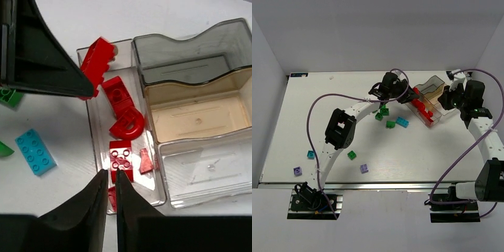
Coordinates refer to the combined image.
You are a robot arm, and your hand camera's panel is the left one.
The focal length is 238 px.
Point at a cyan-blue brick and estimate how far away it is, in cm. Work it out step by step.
Location: (35, 151)
Endpoints: (23, 133), (47, 171)
Apparent size = sqrt((47 - 23)^2 + (171 - 133)^2) = 45 px
Real size ≈ 6.7 cm
Depth = focal length * real size / apparent size = 238 * 6.7 / 45 = 35.4 cm
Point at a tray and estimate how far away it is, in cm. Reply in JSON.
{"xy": [230, 161], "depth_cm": 34.5}
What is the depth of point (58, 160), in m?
0.36
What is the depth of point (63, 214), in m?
0.08
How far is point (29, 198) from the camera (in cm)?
34.7
